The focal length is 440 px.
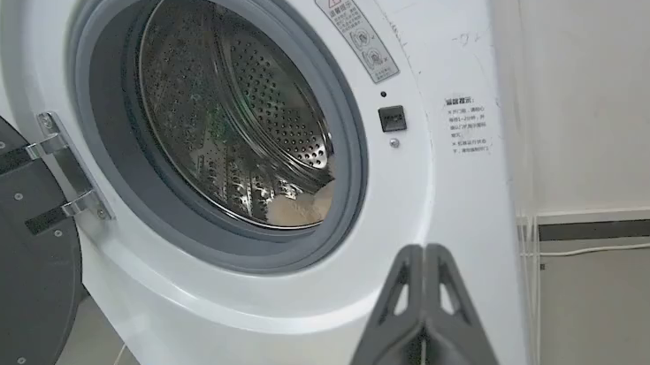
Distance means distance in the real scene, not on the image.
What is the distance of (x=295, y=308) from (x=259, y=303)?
5.3cm

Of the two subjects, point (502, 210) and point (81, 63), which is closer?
point (502, 210)

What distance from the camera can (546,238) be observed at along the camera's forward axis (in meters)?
0.894

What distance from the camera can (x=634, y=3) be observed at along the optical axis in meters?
0.676

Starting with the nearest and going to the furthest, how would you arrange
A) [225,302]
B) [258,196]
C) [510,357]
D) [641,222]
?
[510,357], [225,302], [258,196], [641,222]

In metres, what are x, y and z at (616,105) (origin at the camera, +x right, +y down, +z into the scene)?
(0.542, -0.151, 0.744)

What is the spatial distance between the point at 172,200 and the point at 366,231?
0.282 meters

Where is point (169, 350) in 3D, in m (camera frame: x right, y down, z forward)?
(-0.232, 0.253, 0.679)

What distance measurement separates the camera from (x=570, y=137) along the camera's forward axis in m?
0.806

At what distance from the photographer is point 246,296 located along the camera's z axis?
579mm

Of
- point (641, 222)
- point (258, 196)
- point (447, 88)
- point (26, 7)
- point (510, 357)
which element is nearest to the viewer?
point (447, 88)

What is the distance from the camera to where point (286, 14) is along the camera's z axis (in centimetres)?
38.8

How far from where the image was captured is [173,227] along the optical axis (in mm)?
577

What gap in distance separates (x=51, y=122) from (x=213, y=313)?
11.49 inches

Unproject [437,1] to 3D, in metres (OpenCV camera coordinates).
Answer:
(0.080, -0.129, 0.314)

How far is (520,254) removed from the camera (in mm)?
384

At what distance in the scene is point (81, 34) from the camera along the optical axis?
49.4 cm

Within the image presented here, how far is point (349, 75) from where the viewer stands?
1.273 ft

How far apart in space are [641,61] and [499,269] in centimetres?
58.9

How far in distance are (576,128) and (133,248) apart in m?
0.786

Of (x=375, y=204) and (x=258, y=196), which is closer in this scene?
(x=375, y=204)

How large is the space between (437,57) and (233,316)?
0.434m

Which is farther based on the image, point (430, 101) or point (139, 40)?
point (139, 40)
